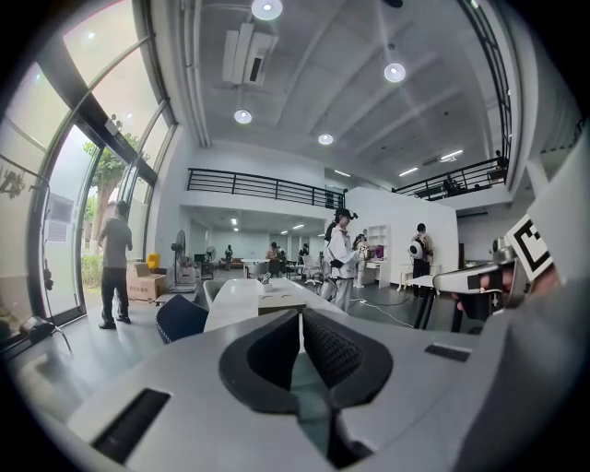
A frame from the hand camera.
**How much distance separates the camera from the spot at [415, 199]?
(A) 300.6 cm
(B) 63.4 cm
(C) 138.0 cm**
A

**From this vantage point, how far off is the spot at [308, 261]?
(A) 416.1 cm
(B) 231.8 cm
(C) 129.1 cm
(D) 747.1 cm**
A

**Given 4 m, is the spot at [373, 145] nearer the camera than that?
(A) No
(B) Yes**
A

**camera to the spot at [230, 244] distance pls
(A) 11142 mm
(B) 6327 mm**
B

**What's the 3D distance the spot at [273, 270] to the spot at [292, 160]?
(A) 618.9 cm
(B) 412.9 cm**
B

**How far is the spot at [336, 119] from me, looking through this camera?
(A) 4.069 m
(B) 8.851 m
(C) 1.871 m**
A

